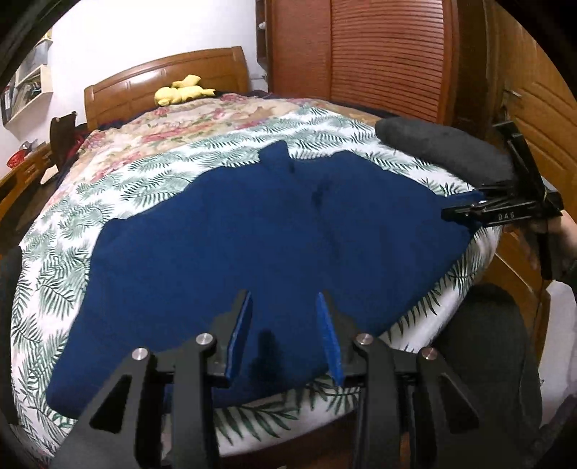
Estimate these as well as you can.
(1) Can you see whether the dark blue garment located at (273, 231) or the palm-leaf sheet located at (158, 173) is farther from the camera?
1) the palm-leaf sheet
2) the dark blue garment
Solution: 1
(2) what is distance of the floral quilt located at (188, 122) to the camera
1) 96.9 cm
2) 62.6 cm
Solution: 1
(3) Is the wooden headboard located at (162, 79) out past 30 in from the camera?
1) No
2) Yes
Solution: 2
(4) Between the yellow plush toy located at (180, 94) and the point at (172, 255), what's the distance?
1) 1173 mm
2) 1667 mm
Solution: 2
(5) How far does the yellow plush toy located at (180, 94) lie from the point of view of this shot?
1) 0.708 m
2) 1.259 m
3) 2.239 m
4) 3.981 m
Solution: 2
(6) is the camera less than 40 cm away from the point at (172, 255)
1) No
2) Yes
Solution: 2
